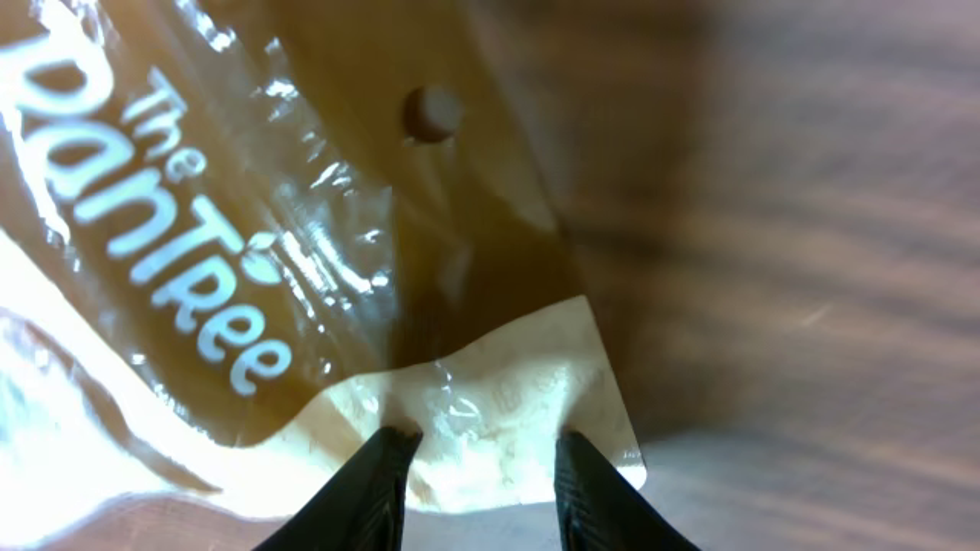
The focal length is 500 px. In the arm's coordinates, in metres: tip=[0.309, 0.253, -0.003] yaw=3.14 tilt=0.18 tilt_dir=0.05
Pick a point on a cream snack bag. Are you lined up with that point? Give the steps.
Cream snack bag: pixel (291, 280)
Going straight down, the gripper lands at: (486, 445)
Offset right in the image ≈ -0.037 m
Offset up in the image ≈ 0.032 m
Image right, in the arm's axes = (cos(yaw), sin(yaw)) = (cos(3.14), sin(3.14)) = (-1.000, 0.002)
Image up, in the arm's axes = (-sin(yaw), cos(yaw)) = (-0.002, -1.000)
Move = offset right * image right + offset up * image up = -0.037 * (-1.000, 0.002) + 0.032 * (-0.002, -1.000) = (0.037, -0.032) m
Target = tip + move = (0.309, 0.253) + (0.037, -0.032) = (0.346, 0.221) m
Distance to move = sqrt(0.037^2 + (-0.032)^2) = 0.049 m
Lined up (within 0.02 m)? 0.049 >= 0.02, so no
